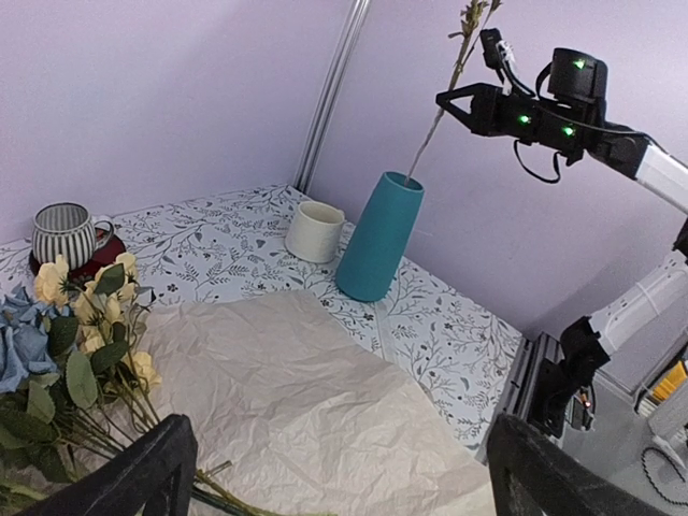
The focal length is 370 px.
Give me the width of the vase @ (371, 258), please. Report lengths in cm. 8.5 cm.
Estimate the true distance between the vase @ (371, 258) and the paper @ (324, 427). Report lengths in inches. 11.4 in.
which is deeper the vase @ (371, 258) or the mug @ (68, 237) The vase.
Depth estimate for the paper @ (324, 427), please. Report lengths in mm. 373 mm.
